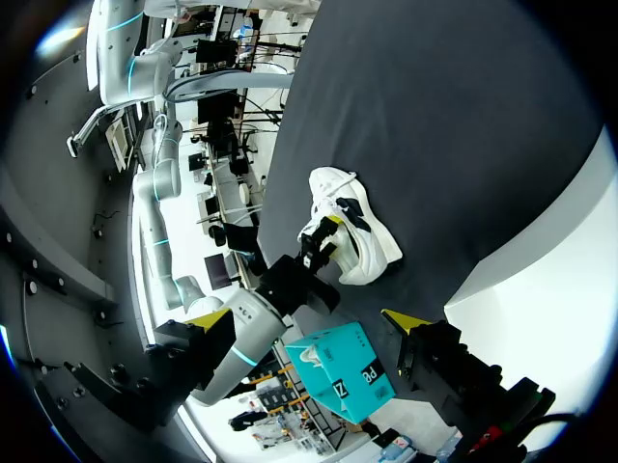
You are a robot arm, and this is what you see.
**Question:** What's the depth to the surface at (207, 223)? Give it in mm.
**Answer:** 3462 millimeters

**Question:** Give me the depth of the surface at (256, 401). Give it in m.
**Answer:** 2.361 meters

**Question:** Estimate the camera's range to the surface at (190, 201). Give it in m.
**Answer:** 3.752 meters

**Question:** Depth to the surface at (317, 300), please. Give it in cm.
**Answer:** 29.3 centimeters

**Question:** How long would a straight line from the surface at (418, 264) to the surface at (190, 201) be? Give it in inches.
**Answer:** 173.3 inches

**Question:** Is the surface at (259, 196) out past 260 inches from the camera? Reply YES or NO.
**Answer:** NO

